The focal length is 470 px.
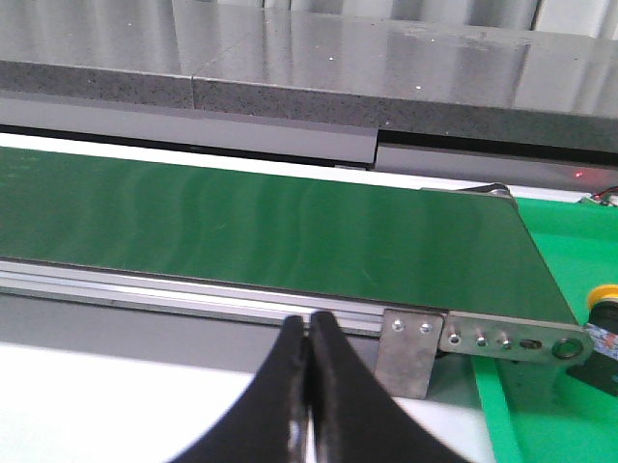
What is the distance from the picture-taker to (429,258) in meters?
0.316

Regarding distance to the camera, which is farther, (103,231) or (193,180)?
(193,180)

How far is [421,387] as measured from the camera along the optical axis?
29.9cm

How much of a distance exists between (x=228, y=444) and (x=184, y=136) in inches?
22.61

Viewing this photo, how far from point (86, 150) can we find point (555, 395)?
21.46 inches

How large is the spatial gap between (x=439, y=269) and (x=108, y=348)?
22.8 centimetres

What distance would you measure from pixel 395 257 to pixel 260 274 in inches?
3.58

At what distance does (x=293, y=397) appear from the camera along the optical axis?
77mm

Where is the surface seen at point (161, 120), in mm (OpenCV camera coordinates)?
(-179, -125, 594)

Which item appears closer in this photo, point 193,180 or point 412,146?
point 193,180

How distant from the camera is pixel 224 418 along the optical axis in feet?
0.236

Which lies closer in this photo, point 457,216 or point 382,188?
point 457,216

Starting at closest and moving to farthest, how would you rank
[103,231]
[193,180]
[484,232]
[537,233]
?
[103,231]
[484,232]
[193,180]
[537,233]

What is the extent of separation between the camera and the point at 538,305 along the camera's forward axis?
0.281 metres

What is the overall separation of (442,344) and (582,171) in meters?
0.408

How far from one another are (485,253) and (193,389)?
21.2 centimetres

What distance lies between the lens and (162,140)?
24.00 inches

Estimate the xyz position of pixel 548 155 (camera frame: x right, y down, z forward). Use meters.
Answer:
(0.290, -0.077, 0.573)

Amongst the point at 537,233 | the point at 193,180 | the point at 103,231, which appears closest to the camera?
the point at 103,231

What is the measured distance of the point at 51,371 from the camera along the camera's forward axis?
0.307m

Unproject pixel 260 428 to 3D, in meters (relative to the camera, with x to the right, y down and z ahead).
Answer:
(-0.007, 0.030, 0.068)

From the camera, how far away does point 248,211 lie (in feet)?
1.158

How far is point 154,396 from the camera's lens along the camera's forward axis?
296 mm
